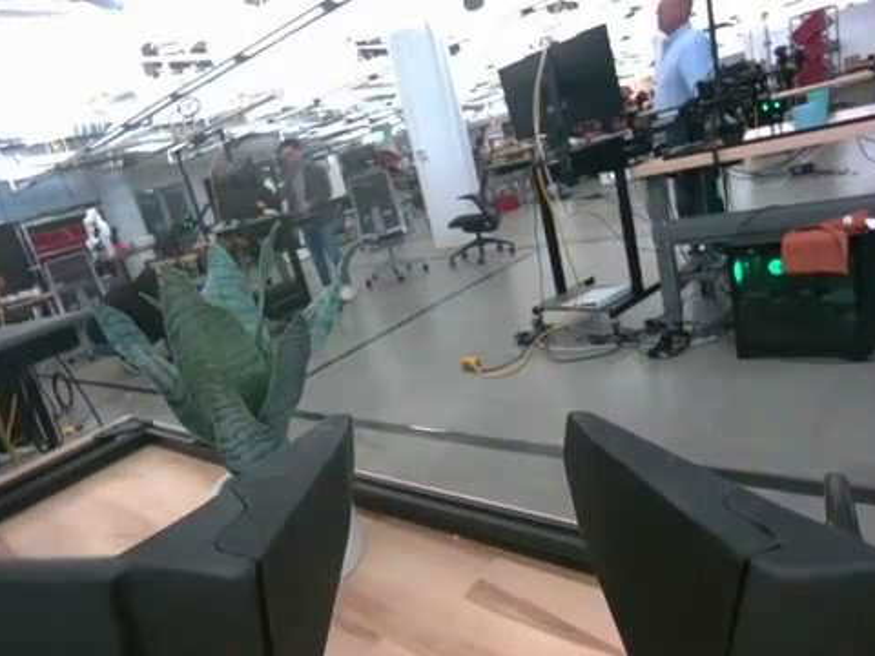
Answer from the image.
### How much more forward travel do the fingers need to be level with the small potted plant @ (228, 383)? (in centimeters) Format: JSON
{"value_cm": 23.8}

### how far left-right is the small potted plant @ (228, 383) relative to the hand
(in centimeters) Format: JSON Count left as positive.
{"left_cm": 11.9}

